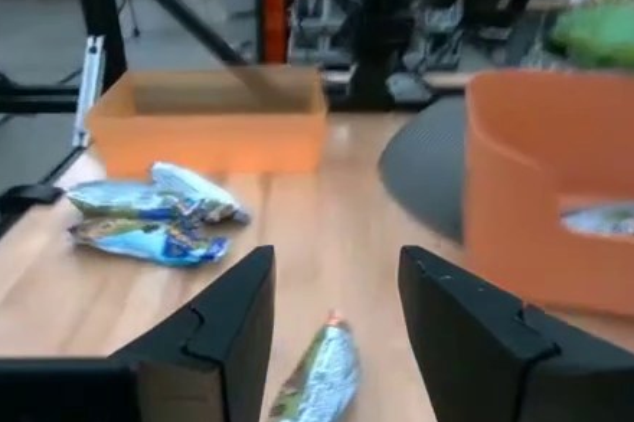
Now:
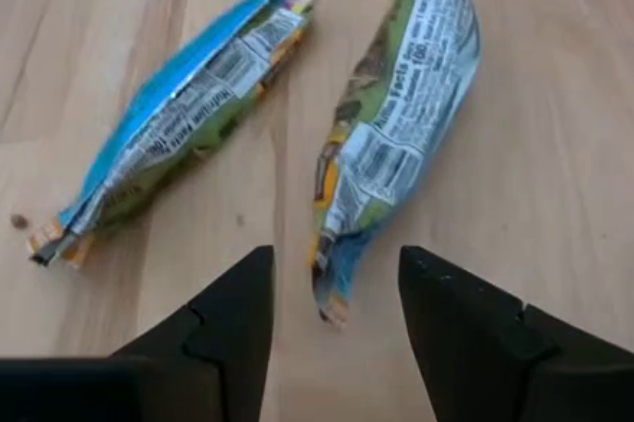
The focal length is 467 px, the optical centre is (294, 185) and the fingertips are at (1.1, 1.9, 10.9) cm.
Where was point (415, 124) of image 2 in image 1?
out of view
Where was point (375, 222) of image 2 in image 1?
out of view
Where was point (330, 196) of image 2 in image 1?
out of view
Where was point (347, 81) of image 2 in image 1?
[278, 391]
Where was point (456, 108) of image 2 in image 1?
[341, 413]
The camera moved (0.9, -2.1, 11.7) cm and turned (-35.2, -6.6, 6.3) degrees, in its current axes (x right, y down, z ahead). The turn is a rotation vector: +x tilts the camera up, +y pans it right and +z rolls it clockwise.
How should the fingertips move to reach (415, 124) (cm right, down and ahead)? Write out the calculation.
Same point in image 1: out of view, so can't triangulate
Estimated depth: about 14.0 cm
Right of the camera = (x - centre x) * depth / focal length = (415 - 294) * 14.0 / 467 = 3.6 cm
Down from the camera = (y - centre y) * depth / focal length = (124 - 185) * 14.0 / 467 = -1.8 cm
From the fingertips = (right, down, depth) - fingertips = (3.6, -1.8, 14.0) - (1.1, 1.9, 10.9) = (2.5, -3.7, 3.1) cm
Between the fingers? no
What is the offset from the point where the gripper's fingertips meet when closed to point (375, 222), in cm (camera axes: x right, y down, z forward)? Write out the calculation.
Same point in image 1: out of view, so can't triangulate
Estimated depth: about 12.8 cm
Right of the camera = (x - centre x) * depth / focal length = (375 - 294) * 12.8 / 467 = 2.2 cm
Down from the camera = (y - centre y) * depth / focal length = (222 - 185) * 12.8 / 467 = 1.0 cm
From the fingertips = (right, down, depth) - fingertips = (2.2, 1.0, 12.8) - (1.1, 1.9, 10.9) = (1.1, -0.9, 1.9) cm
Between the fingers? no
